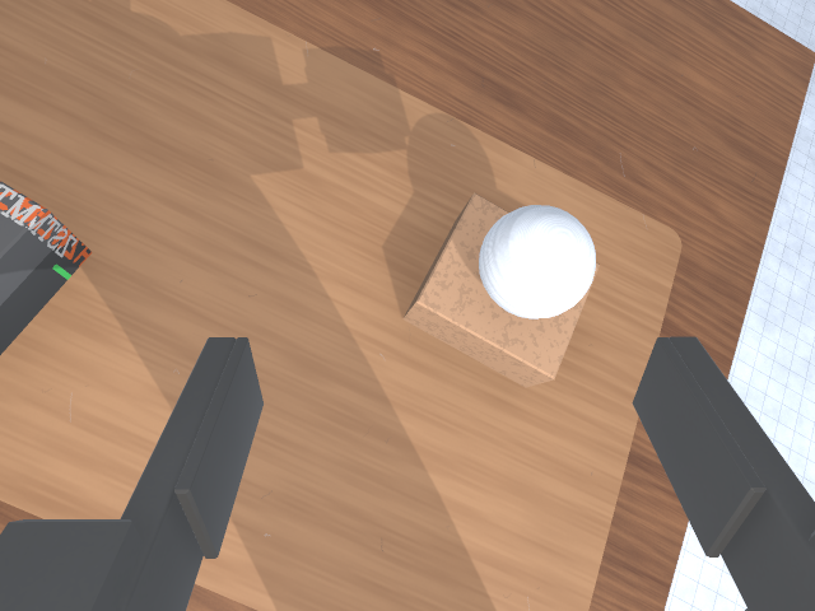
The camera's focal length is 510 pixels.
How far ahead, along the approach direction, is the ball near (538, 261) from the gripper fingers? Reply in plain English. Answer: Measured along the approach axis, the fingertips are short of the ball near (538, 261) by 6.4 cm.
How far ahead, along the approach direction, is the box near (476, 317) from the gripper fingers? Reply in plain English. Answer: Measured along the approach axis, the fingertips are short of the box near (476, 317) by 8.0 cm.
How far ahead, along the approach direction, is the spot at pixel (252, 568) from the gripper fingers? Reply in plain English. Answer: Measured along the approach axis, the fingertips are short of the spot at pixel (252, 568) by 1.3 cm.
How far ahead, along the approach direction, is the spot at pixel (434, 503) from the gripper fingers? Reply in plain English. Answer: Measured along the approach axis, the fingertips are short of the spot at pixel (434, 503) by 3.8 cm.
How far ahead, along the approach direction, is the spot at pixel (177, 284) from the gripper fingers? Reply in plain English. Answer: Measured along the approach axis, the fingertips are short of the spot at pixel (177, 284) by 9.5 cm.
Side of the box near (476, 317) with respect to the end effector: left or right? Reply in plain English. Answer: The box near (476, 317) is positioned to the gripper's right.
